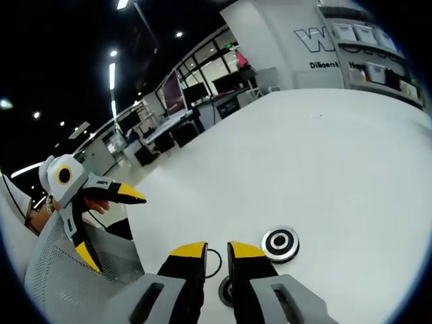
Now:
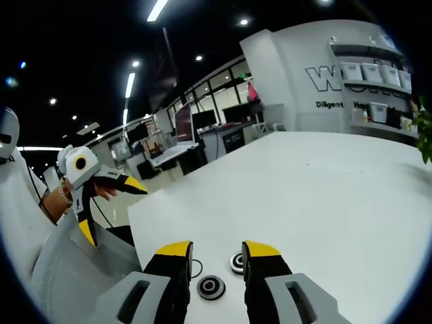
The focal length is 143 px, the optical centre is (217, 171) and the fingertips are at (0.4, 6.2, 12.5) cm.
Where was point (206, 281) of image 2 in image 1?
[225, 281]
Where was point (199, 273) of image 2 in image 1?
[217, 269]
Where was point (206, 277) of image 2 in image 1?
[225, 275]
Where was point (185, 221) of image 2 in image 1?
[186, 197]
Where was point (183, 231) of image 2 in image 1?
[187, 209]
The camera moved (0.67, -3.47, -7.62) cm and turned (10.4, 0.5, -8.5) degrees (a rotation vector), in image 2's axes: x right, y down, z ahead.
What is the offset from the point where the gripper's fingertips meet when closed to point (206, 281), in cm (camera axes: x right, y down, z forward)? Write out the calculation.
In image 1: (225, 281)
Lens distortion: too large to triangulate
Estimated depth: about 17.0 cm
Right of the camera: about -1.7 cm
Down from the camera: about 16.7 cm
Offset = (right, down, depth) - fingertips = (-1.7, 16.7, 17.0) - (0.4, 6.2, 12.5) = (-2.1, 10.5, 4.5) cm
Between the fingers? no
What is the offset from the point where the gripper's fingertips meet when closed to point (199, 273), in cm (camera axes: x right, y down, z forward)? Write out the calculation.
In image 1: (217, 269)
Lens distortion: too large to triangulate
Estimated depth: about 20.4 cm
Right of the camera: about -3.2 cm
Down from the camera: about 17.7 cm
Offset = (right, down, depth) - fingertips = (-3.2, 17.7, 20.4) - (0.4, 6.2, 12.5) = (-3.6, 11.5, 7.9) cm
Between the fingers? no
